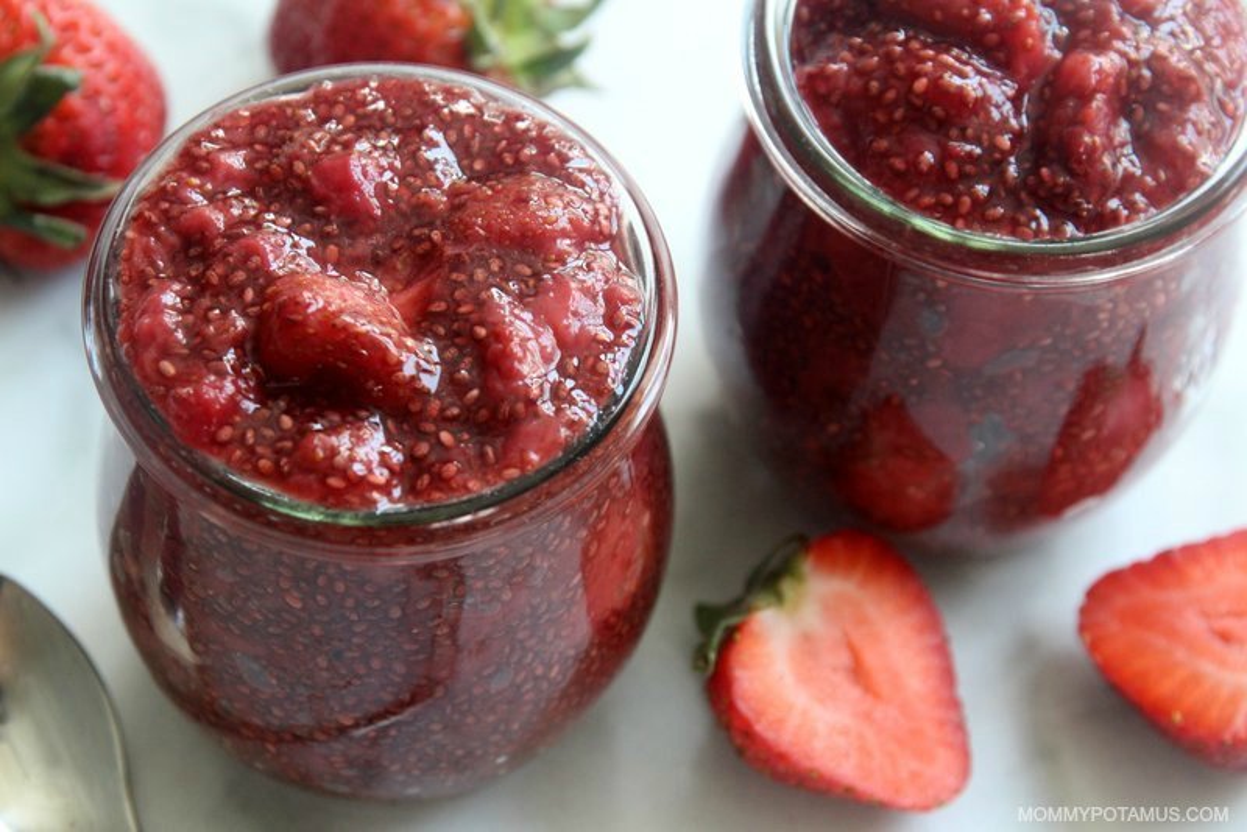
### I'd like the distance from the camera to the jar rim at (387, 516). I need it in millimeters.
267

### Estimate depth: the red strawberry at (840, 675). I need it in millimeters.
340

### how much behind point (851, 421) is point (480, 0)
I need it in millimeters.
61

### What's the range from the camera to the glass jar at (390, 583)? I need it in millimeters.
280

